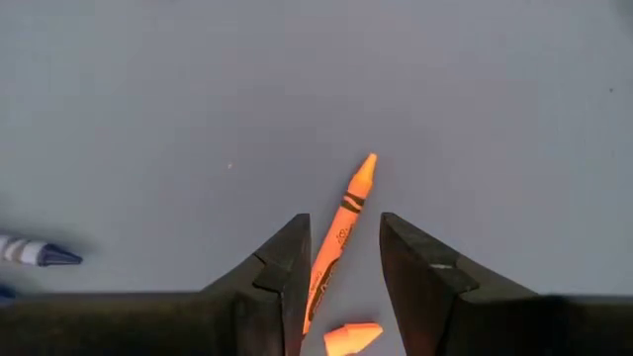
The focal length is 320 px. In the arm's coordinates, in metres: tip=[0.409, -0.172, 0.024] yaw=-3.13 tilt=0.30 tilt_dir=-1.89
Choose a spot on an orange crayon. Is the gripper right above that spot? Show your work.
Orange crayon: at (340, 235)
Going straight down, the gripper lands at: (336, 217)
Error right in the image ≈ 0.002 m
Error up in the image ≈ -0.007 m
Image right, in the arm's axes = (cos(yaw), sin(yaw)) = (cos(-3.13), sin(-3.13)) = (-1.000, -0.012)
Image up, in the arm's axes = (-sin(yaw), cos(yaw)) = (0.012, -1.000)
Move = error right × image right + error up × image up = 0.002 × (-1.000, -0.012) + (-0.007) × (0.012, -1.000) = (-0.002, 0.007) m
Target = tip + move = (0.409, -0.172) + (-0.002, 0.007) = (0.407, -0.165) m
Distance to move = √((-0.002)² + 0.007²) = 0.007 m
Lined up (within 0.02 m)? 0.007 < 0.02, so yes
